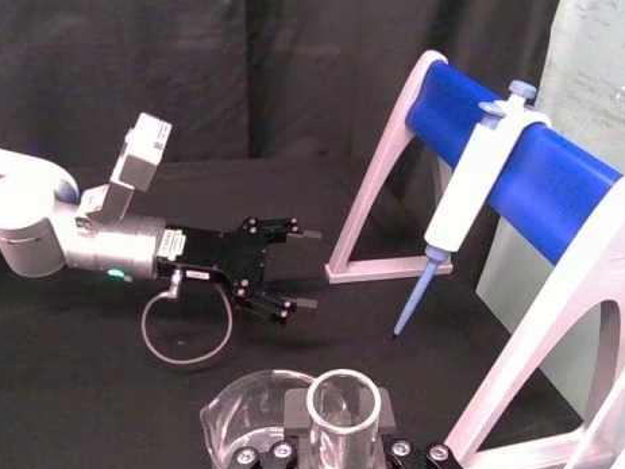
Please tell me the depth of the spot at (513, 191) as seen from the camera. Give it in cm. 39.9 cm
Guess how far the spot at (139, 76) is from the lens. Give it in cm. 80.0 cm
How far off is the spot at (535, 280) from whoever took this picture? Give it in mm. 969 mm
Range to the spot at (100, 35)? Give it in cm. 75.4 cm
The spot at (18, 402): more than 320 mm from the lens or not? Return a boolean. true
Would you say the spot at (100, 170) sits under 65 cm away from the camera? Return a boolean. false
